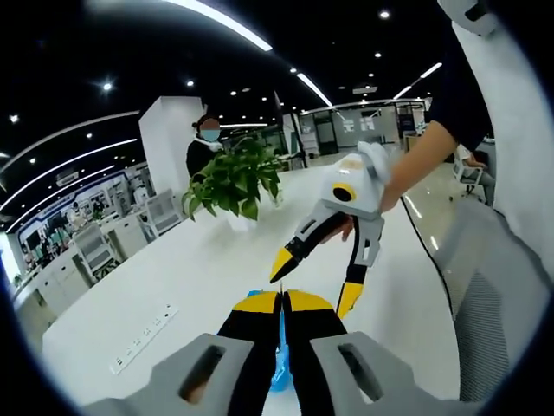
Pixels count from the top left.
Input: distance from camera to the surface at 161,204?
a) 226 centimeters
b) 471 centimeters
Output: a
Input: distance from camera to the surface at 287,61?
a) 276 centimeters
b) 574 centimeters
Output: a
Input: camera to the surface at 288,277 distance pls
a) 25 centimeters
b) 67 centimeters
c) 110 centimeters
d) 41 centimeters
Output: d
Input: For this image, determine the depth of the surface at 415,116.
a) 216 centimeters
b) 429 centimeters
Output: b
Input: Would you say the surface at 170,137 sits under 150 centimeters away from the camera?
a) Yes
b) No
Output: b
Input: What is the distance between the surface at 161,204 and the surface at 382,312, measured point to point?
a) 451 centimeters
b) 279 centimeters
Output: b
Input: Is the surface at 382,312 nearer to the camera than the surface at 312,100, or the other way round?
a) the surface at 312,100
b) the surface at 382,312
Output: b
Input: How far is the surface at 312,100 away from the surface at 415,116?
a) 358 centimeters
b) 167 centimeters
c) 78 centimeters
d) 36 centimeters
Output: a
